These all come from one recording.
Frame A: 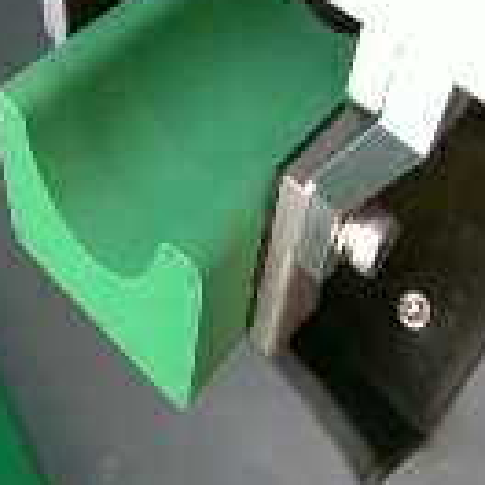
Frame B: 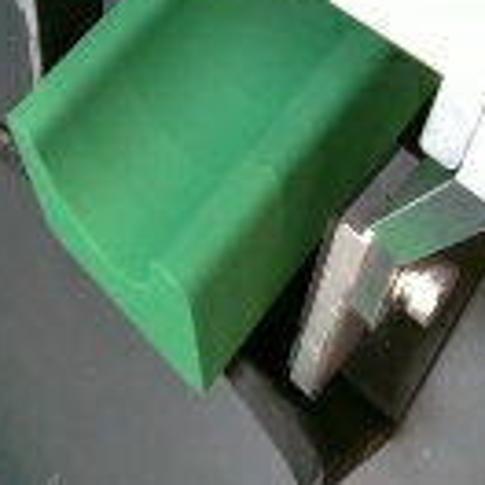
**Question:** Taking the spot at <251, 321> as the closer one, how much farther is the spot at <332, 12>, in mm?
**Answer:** Just about 30 mm.

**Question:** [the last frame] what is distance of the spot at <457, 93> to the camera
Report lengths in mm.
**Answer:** It's roughly 102 mm from the lens.

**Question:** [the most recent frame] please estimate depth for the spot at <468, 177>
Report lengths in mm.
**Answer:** Its depth is about 101 mm.

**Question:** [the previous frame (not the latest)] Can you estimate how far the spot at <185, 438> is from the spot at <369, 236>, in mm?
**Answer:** Looks like 164 mm.

